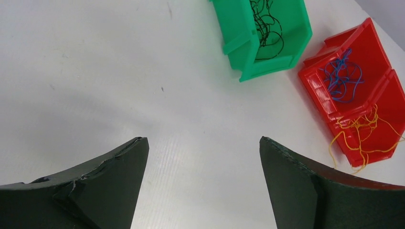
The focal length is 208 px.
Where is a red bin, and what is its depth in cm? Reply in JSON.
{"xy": [372, 47], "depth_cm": 41.7}
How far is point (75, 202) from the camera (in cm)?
6.7
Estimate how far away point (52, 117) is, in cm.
23.9
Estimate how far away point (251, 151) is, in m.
0.35
